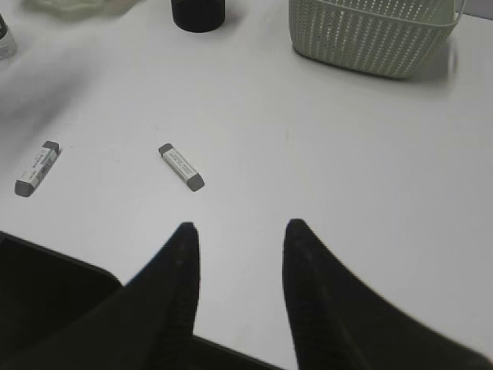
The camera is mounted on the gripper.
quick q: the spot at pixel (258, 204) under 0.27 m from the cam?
No
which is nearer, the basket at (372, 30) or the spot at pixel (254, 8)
The basket at (372, 30)
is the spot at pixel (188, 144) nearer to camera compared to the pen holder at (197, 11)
Yes
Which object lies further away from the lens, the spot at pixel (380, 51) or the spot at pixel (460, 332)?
The spot at pixel (380, 51)
